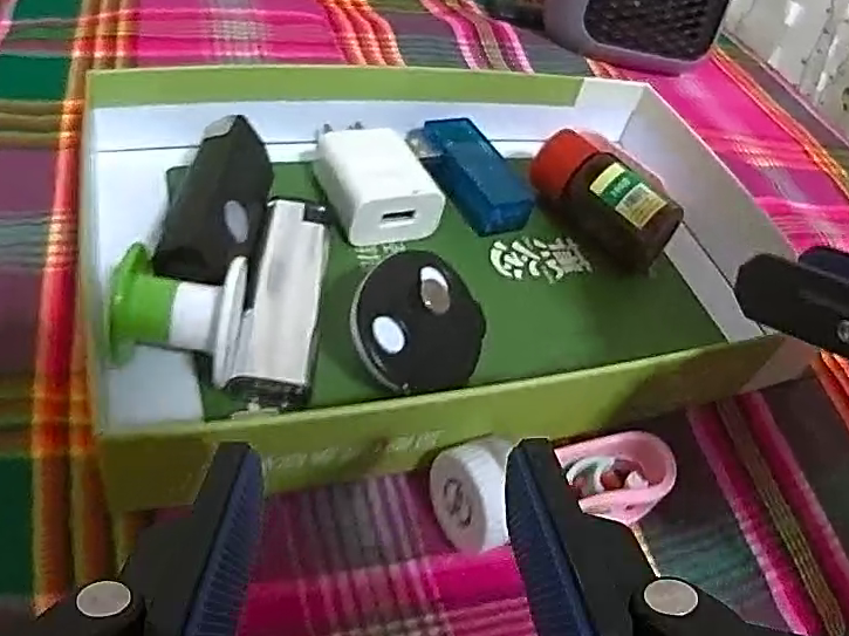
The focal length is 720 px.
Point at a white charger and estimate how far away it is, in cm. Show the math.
Pixel: (381, 187)
Opposite edges: (332, 205), (420, 161)
Span in the image = sqrt((420 - 332)**2 + (205 - 161)**2) = 98 px
Physical span ~ 3.4 cm
Distance from the camera = focal length * physical span / span in the image = 720 * 3.4 / 98 = 25.0 cm
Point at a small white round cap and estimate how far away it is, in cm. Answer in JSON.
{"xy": [471, 500], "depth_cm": 16.0}
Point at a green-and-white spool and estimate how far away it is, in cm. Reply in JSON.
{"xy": [182, 310], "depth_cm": 17.4}
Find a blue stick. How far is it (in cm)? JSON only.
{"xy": [474, 172], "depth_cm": 25.9}
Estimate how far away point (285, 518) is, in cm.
16.9
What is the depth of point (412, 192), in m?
0.233
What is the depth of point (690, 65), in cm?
39.8
